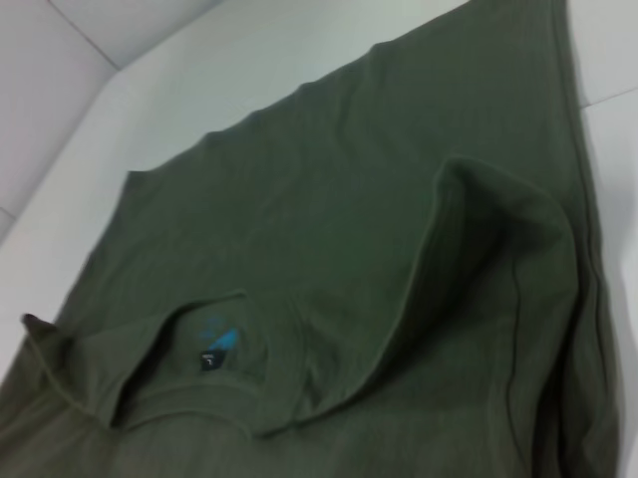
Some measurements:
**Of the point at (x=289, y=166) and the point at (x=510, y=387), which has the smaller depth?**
point at (x=510, y=387)

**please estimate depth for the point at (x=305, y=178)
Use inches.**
20.2

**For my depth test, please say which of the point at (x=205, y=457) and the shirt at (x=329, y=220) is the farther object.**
shirt at (x=329, y=220)

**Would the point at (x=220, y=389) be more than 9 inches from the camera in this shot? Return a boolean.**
true

